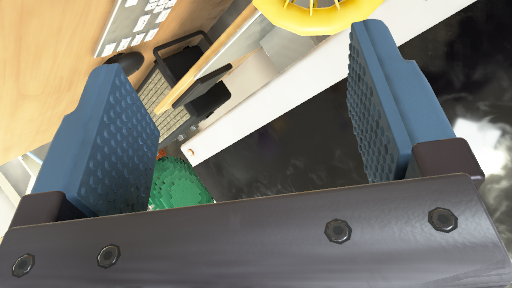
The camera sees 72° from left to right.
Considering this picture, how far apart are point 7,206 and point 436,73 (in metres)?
2.10

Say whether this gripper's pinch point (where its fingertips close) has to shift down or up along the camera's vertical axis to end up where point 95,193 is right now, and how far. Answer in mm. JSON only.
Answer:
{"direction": "down", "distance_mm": 35}

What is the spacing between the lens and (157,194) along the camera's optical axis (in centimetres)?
104.1

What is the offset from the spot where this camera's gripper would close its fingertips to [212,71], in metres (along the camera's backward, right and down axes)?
(-0.503, -0.073, -0.108)

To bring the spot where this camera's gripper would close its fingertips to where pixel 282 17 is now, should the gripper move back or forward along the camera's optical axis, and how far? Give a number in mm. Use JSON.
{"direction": "forward", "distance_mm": 164}

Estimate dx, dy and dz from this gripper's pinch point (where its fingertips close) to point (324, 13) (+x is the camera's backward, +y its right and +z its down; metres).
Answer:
(-0.155, 0.060, -0.084)

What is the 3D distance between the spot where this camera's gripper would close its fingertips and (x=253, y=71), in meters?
0.79

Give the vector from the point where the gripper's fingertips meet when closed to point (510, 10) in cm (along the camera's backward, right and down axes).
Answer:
(-17.2, 22.3, -9.3)

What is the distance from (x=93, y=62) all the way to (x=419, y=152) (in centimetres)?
61.4

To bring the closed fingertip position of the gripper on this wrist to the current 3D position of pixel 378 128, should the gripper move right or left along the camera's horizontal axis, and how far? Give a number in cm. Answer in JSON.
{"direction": "right", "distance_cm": 3.8}

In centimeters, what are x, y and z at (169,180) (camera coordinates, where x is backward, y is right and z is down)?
(-106.7, -26.2, 11.1)

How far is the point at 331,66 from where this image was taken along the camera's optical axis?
0.44m

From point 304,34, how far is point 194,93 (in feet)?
1.29

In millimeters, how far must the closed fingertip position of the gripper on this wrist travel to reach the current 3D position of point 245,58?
640

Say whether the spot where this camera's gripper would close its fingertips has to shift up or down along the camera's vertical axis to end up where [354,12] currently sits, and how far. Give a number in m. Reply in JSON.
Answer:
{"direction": "up", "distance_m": 0.081}

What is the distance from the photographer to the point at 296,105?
1.642ft

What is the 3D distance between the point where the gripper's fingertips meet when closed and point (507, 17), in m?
0.30

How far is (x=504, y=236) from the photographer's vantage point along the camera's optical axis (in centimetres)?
40.4

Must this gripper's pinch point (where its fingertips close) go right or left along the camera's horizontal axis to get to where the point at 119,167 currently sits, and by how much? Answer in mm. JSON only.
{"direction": "left", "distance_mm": 37}

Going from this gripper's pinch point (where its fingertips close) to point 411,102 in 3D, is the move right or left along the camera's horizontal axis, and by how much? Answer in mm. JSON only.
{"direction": "right", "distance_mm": 43}
